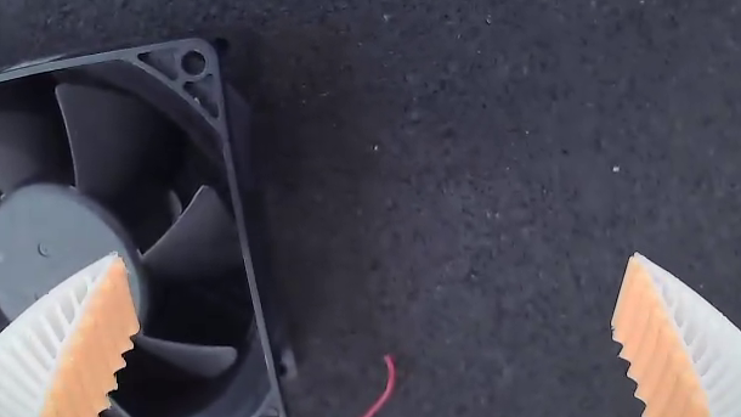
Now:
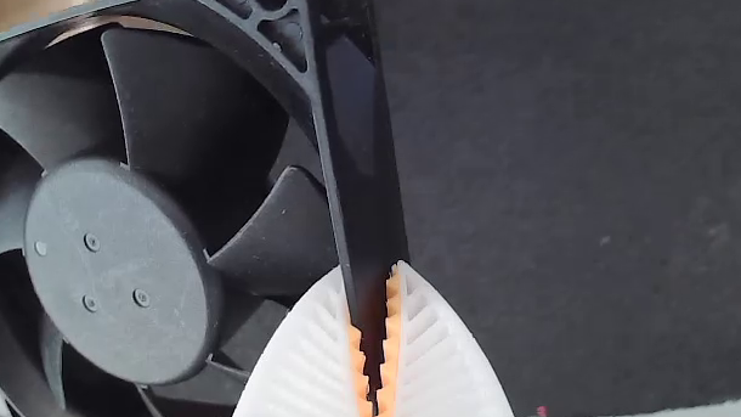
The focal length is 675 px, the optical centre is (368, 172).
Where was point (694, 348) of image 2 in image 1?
out of view
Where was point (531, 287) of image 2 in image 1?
out of view
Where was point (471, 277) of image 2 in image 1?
out of view
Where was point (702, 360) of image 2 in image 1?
out of view
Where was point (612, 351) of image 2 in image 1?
out of view
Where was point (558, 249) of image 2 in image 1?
out of view
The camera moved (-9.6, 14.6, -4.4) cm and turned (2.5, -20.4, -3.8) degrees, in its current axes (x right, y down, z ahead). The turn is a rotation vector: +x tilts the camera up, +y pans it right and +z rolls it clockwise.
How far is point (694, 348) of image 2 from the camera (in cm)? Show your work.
Match in image 1: out of view, so can't triangulate
Estimated depth ~ 24.5 cm
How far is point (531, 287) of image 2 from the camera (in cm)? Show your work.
Match in image 1: out of view, so can't triangulate
Estimated depth ~ 26.4 cm
